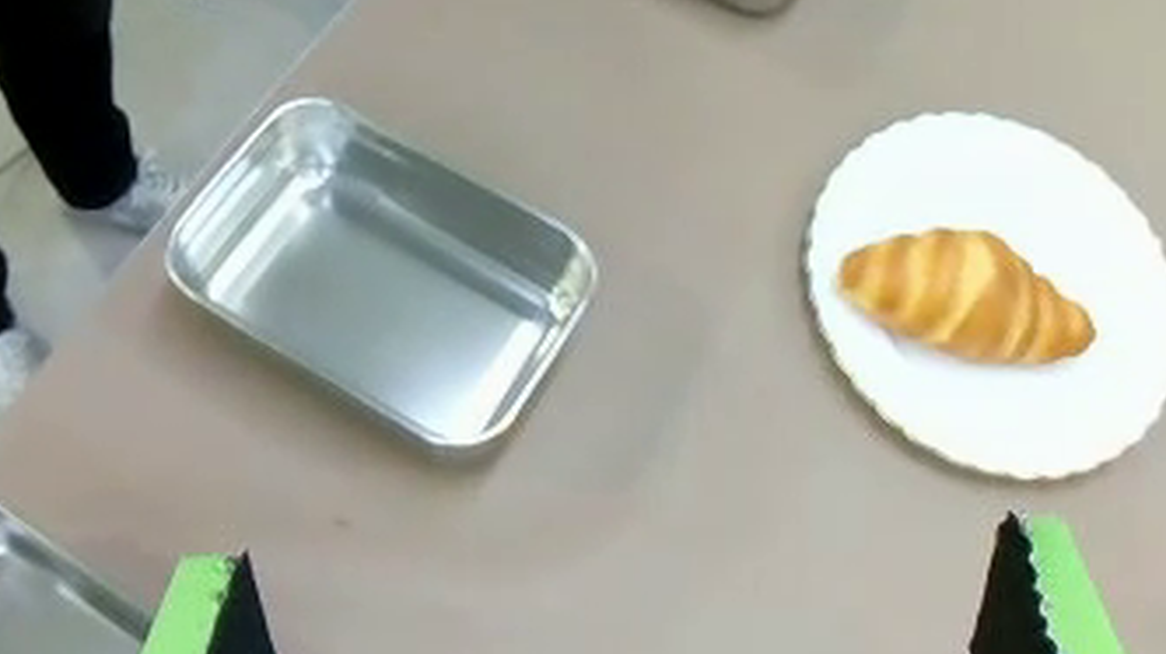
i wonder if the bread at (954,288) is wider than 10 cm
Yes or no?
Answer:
No.
